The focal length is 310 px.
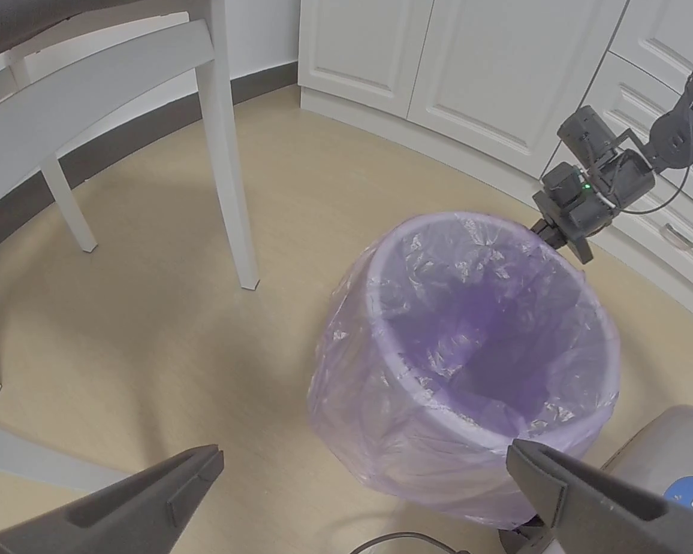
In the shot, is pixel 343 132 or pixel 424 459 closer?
pixel 424 459

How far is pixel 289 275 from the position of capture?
0.53m

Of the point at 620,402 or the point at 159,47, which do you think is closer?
the point at 159,47

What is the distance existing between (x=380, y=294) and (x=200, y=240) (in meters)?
0.46

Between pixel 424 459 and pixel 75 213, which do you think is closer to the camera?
pixel 424 459

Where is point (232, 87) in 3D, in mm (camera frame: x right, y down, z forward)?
(-389, -653, 945)

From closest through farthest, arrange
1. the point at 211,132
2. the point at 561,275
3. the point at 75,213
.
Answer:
the point at 561,275, the point at 211,132, the point at 75,213

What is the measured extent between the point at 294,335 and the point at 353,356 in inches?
10.61

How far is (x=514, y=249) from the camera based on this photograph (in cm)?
29.0

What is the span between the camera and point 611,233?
0.67 meters

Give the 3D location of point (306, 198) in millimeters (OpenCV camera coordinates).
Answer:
(-88, -173, 675)

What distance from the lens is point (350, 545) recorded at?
285 mm

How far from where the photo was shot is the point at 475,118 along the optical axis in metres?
0.71

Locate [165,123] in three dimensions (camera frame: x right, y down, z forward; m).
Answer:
(-0.539, -0.465, 0.805)

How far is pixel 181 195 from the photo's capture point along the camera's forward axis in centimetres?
64.7

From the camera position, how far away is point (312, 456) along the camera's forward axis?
1.150 feet

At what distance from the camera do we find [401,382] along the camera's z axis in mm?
175

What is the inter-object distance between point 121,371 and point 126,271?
20.1cm

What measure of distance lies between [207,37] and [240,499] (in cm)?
48.1

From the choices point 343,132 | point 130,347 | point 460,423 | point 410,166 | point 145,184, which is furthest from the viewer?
point 343,132

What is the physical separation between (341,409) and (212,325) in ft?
1.03

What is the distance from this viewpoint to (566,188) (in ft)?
0.93

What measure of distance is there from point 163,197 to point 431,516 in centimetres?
77.9
